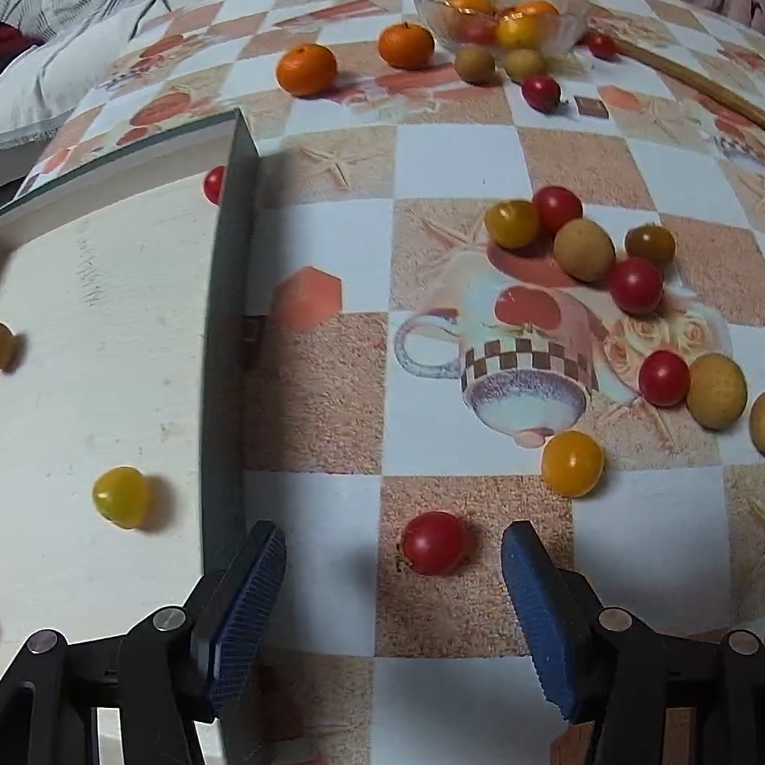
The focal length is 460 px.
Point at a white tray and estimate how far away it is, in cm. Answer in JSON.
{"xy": [114, 271], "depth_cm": 19.5}
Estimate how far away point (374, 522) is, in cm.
15.0
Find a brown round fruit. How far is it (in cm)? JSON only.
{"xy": [472, 64], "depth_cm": 21.4}
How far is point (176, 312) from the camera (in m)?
0.182
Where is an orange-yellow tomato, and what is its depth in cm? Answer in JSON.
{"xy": [571, 459], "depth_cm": 13.4}
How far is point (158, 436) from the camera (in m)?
0.162
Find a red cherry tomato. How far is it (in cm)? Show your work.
Position in the image: (435, 535)
Opposite edges: (410, 566), (458, 518)
Span in pixels = sqrt((458 - 410)^2 + (566 - 518)^2) = 68 px
Actual span ≈ 2.0 cm
Distance from the camera = focal length * actual span / span in pixels = 460 * 2.0 / 68 = 13.5 cm
